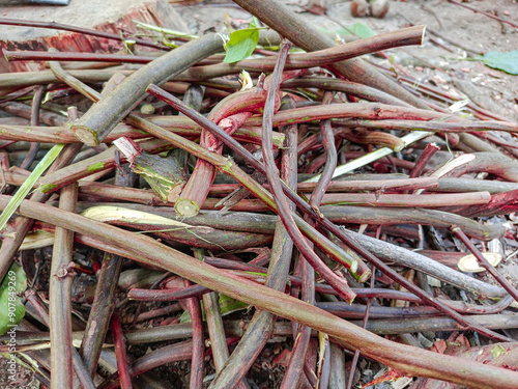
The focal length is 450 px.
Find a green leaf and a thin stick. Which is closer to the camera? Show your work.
Green leaf: at (241, 45), depth ~ 54.4 cm
Thin stick: at (322, 219), depth ~ 45.2 cm
Comparison: 45.2 < 54.4
Answer: thin stick
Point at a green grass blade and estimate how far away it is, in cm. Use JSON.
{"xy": [372, 156], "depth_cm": 56.4}
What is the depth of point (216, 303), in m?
0.46
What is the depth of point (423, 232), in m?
0.56
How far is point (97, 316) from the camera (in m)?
0.47
